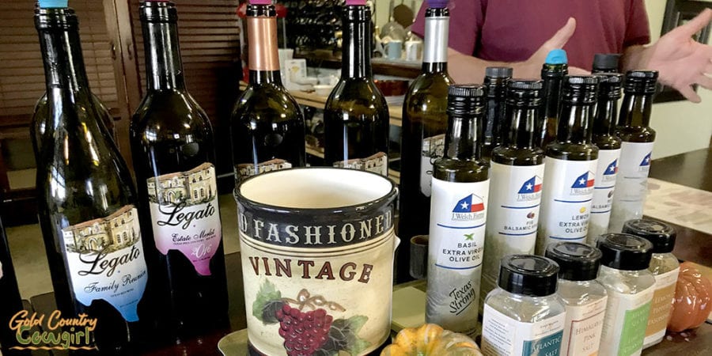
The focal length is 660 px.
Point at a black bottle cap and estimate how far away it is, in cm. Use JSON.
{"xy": [528, 275], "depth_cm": 51.4}
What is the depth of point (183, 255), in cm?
65.1
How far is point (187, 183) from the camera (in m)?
0.630
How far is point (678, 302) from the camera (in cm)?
65.0
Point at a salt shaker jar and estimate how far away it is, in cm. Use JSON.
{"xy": [659, 271], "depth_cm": 61.4}
